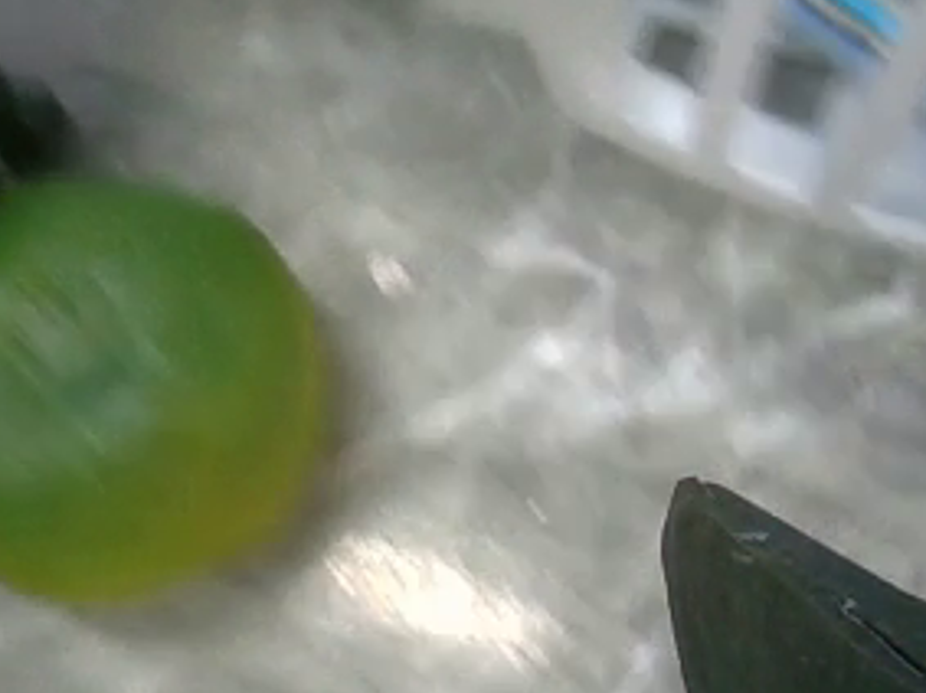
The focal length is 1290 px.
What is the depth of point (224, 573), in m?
0.239
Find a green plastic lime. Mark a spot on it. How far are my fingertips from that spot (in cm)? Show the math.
Where the fingertips would meet: at (294, 512), depth: about 14.9 cm
Green plastic lime: at (106, 367), depth: about 20.2 cm
Ahead = object depth - fingertip depth = 20.2 - 14.9 = 5.3 cm
Right of the fingertips: about -3.1 cm
Down from the fingertips: about -1.6 cm
Straight-line distance = sqrt(ahead^2 + right^2 + down^2) = sqrt(5.3^2 + (-3.1)^2 + (-1.6)^2) = 6.3 cm
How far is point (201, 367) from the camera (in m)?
0.206
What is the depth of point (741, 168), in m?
0.235
